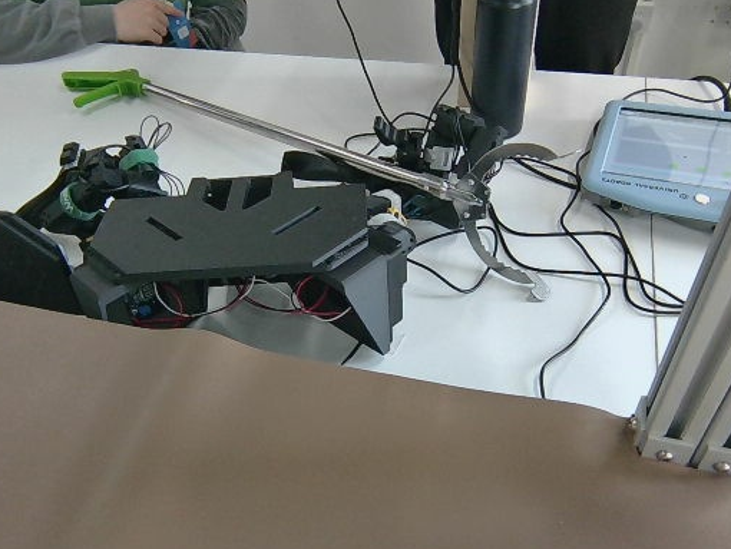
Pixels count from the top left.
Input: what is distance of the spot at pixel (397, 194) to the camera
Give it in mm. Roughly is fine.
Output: 739 millimetres.
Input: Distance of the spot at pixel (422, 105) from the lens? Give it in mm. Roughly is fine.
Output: 961 millimetres.
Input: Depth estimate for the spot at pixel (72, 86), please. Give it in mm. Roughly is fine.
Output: 1062 millimetres.
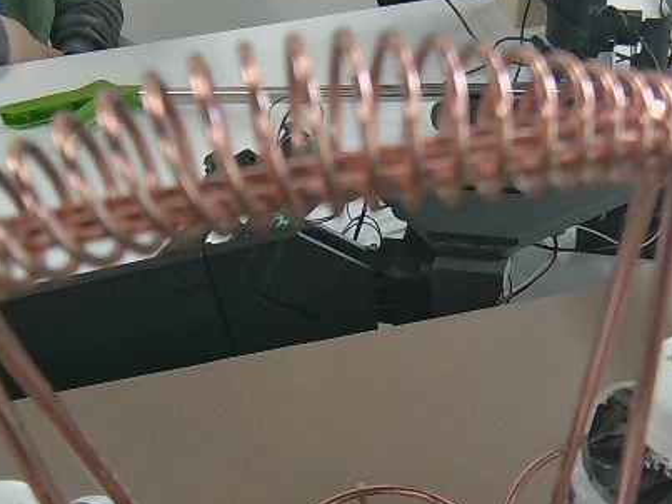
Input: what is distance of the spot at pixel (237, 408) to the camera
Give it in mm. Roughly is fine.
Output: 465 millimetres.
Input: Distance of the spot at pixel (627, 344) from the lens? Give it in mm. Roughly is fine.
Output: 463 millimetres.
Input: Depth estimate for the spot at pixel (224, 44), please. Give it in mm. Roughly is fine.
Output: 1056 millimetres.
